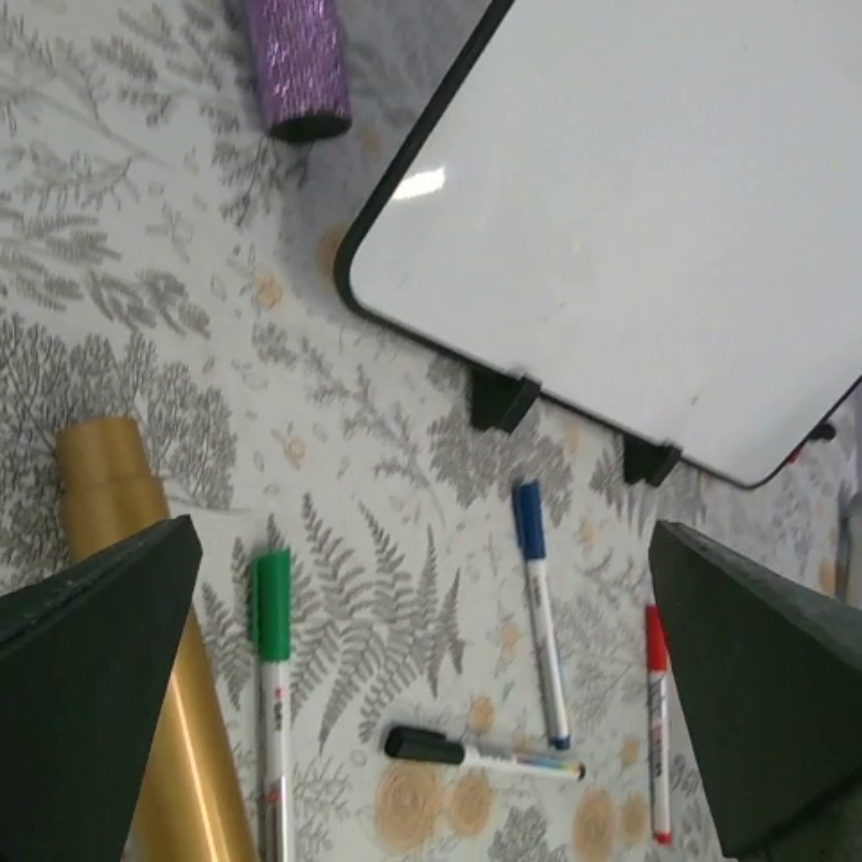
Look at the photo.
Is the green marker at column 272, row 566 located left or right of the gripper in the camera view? left
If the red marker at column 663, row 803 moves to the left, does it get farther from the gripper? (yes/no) no
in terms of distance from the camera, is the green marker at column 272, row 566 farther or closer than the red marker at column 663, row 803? closer
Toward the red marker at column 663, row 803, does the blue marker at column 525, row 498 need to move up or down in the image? down
